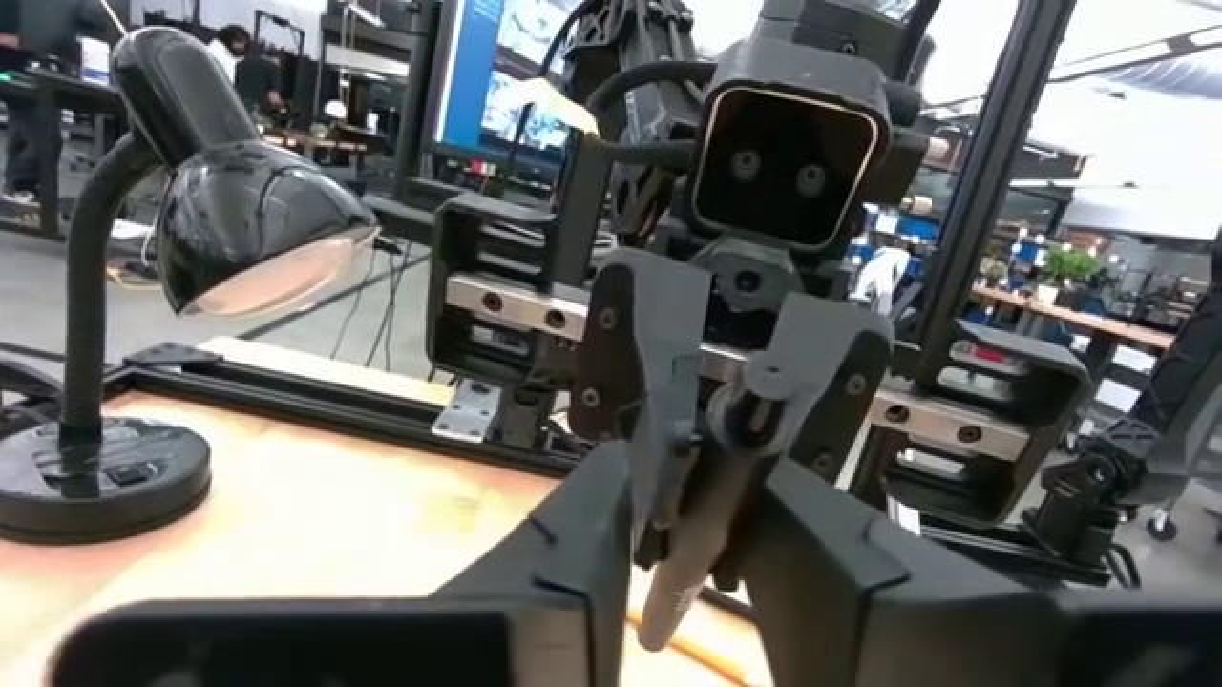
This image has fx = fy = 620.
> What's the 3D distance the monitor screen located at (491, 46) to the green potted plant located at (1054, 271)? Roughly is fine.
about 4829 millimeters
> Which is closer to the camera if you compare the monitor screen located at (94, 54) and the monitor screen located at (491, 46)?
the monitor screen located at (491, 46)
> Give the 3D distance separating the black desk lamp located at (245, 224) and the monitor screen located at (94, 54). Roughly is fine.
about 4358 millimeters
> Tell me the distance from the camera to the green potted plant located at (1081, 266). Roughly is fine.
about 4410 millimeters
